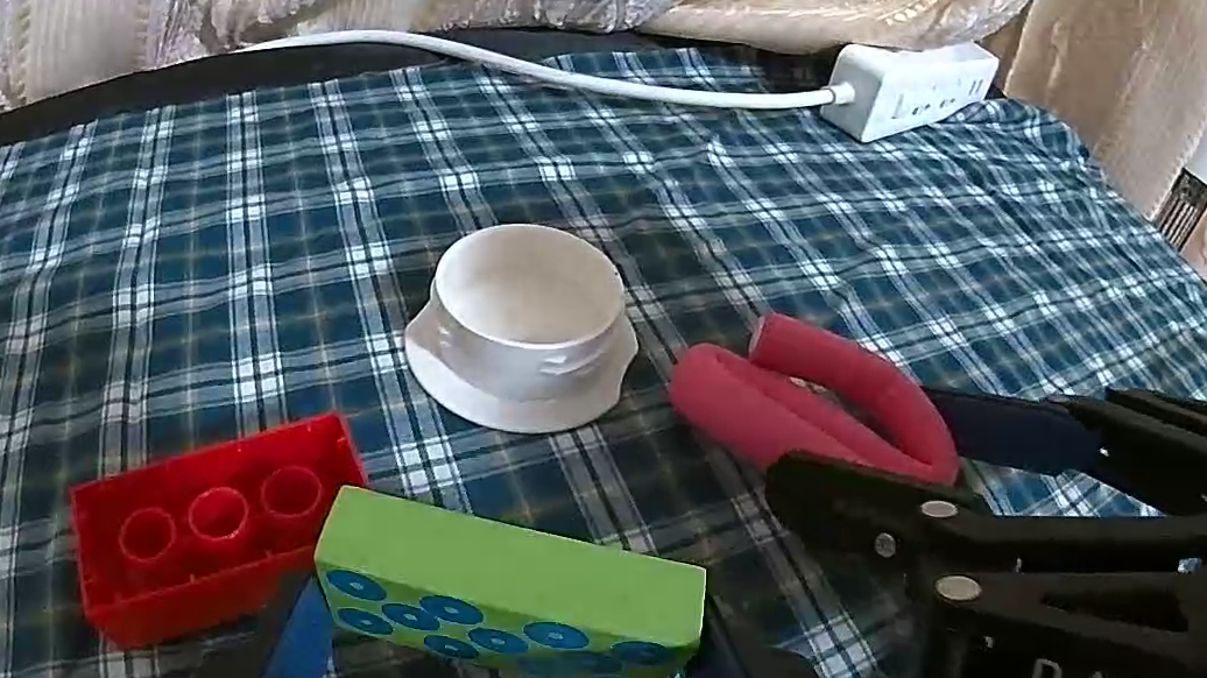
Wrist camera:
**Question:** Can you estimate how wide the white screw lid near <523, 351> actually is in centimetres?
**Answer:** roughly 5.8cm

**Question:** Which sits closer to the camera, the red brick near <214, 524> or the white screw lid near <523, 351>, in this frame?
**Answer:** the red brick

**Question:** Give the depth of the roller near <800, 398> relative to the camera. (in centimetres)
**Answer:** roughly 17.1cm

